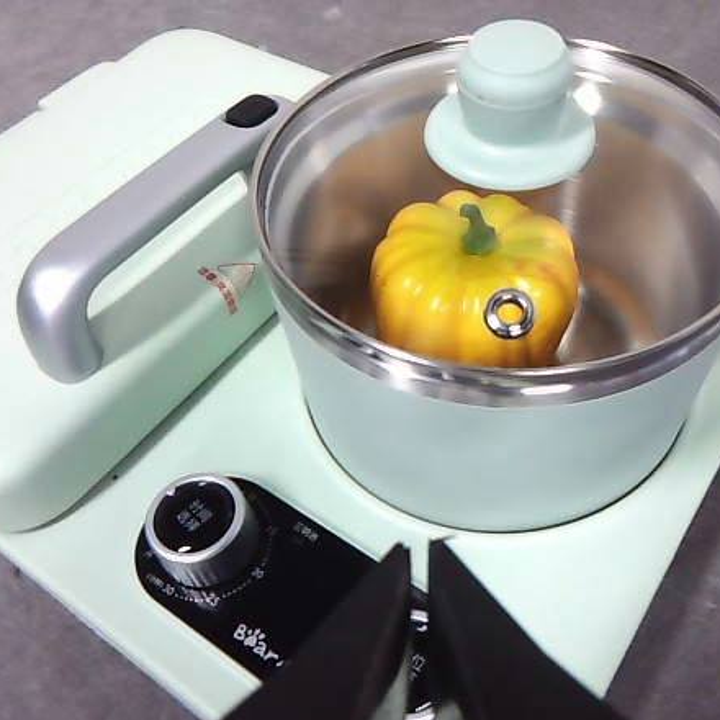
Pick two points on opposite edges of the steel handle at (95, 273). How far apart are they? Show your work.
Actual size: about 10.8 cm
Edge pixels: (34, 356), (209, 121)
Size in the image = sqrt((209 - 34)^2 + (356 - 121)^2) = 293 px
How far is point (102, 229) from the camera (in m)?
0.250
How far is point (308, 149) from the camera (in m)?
0.251
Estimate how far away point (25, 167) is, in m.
0.337
